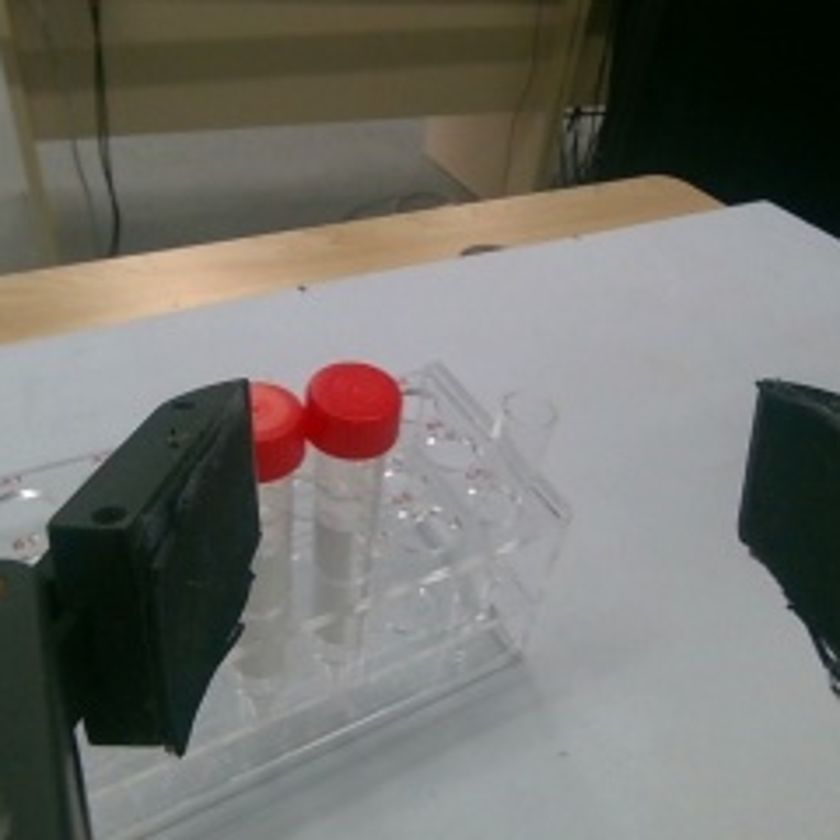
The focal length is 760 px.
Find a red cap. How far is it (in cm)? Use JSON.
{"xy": [355, 393], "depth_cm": 16.2}
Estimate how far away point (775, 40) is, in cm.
113.7
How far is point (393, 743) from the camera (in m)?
0.236
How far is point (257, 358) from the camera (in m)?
0.376
